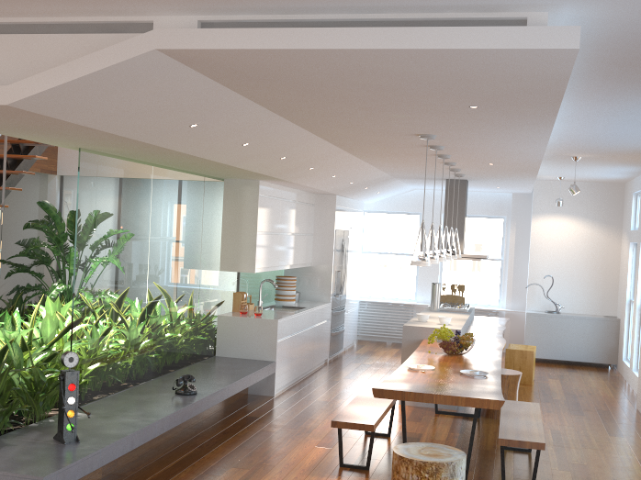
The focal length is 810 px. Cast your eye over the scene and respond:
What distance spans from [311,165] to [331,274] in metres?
3.24

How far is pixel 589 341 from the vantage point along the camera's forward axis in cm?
1174

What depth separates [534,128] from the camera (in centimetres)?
548

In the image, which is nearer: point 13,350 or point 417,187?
point 13,350

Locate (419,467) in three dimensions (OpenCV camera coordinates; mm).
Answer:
(598, 1381, 4908)

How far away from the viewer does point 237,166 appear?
6.92 m

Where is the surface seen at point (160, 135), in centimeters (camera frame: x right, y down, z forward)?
(-101, -66, 515)

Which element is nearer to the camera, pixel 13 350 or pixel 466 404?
pixel 466 404

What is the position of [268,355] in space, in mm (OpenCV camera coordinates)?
(-546, 1219, 8552)

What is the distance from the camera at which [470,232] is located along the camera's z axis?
13.2 metres

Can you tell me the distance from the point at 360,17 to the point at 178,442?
13.7ft

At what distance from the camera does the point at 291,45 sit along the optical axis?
3.48 m

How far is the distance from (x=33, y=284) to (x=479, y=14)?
753cm

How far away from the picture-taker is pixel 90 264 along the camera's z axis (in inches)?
238

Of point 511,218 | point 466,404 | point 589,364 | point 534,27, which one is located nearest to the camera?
point 534,27

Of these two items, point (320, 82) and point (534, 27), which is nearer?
point (534, 27)

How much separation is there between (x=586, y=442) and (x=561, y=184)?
5.81 metres

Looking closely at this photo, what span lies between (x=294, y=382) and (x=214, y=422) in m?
2.22

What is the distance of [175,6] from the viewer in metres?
3.59

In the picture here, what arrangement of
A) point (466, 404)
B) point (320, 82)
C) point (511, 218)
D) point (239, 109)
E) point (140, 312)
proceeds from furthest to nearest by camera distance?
point (511, 218)
point (140, 312)
point (466, 404)
point (239, 109)
point (320, 82)

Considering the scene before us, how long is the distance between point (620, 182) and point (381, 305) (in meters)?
4.17

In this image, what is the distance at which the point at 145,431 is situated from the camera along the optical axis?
18.1 feet

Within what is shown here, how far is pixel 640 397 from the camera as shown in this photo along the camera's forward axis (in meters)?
8.72
